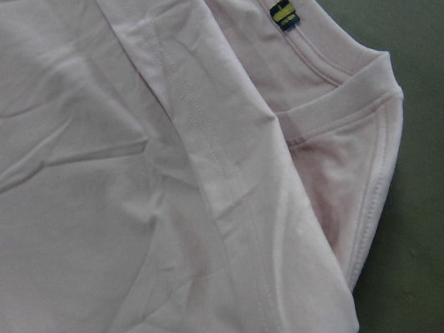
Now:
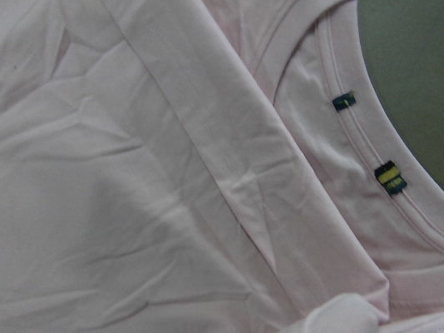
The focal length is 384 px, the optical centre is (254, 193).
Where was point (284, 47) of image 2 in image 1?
out of view
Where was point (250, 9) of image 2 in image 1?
out of view
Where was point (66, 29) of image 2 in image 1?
out of view
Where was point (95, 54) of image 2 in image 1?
out of view
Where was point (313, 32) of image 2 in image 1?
out of view
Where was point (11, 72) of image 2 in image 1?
out of view
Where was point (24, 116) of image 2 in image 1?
out of view
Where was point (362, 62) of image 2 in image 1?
out of view
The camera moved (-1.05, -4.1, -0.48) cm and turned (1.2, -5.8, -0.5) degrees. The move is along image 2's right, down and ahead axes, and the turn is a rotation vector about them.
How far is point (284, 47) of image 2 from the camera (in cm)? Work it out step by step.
Match in image 1: out of view, so can't triangulate
Estimated depth ~ 23.0 cm
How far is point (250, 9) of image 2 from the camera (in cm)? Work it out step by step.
Match in image 1: out of view, so can't triangulate
Estimated depth ~ 23.5 cm
